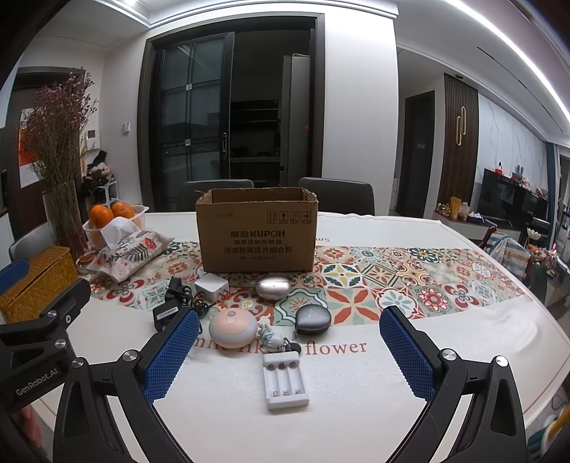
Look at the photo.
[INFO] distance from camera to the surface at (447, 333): 27.9 cm
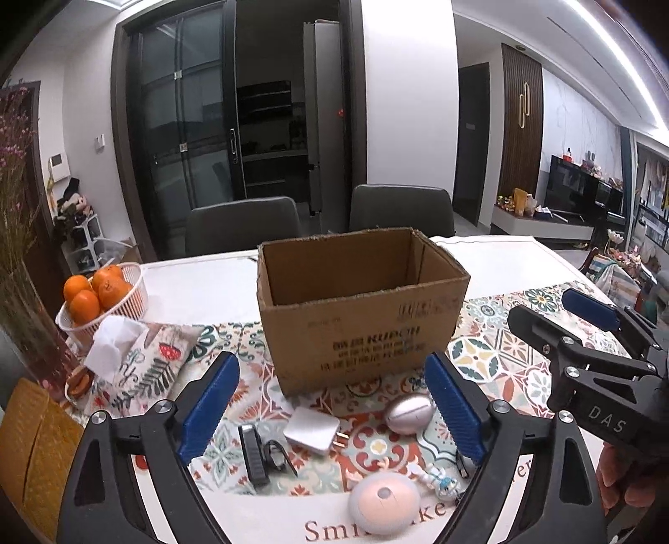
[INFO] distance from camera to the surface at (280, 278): 36.4 cm
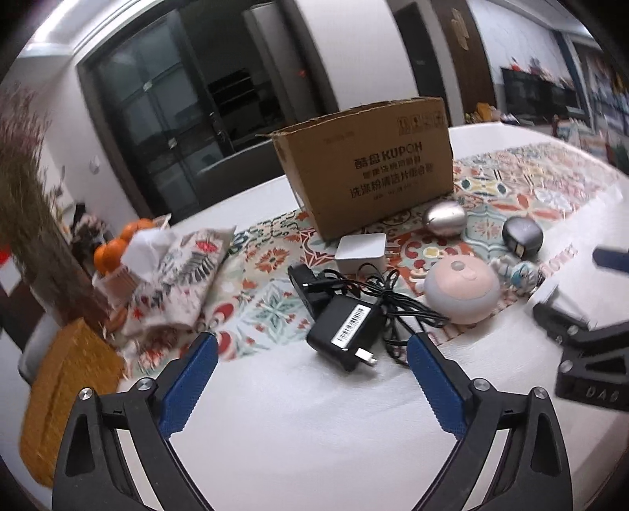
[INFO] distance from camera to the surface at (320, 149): 24.0 cm
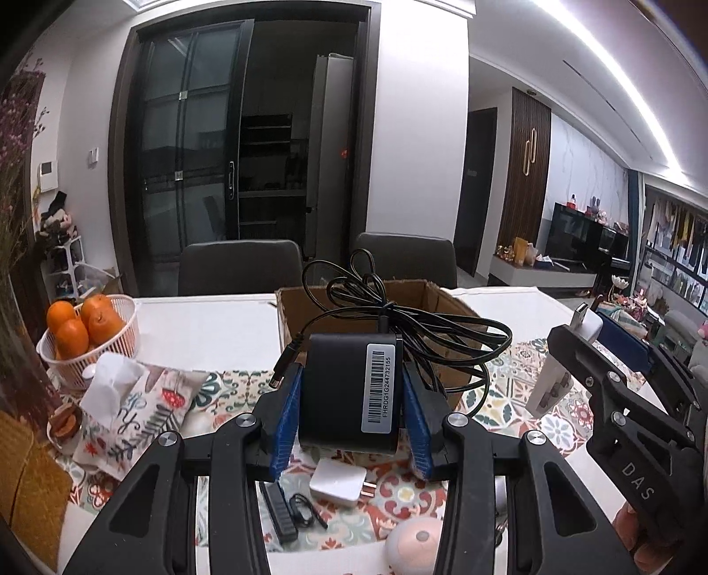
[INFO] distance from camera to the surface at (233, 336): 49.3 cm
